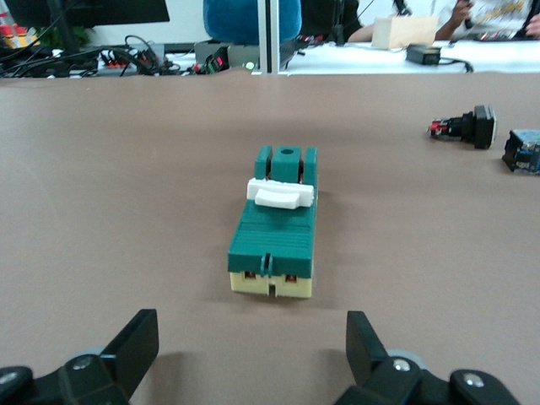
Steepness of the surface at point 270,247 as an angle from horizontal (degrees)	2
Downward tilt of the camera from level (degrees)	31
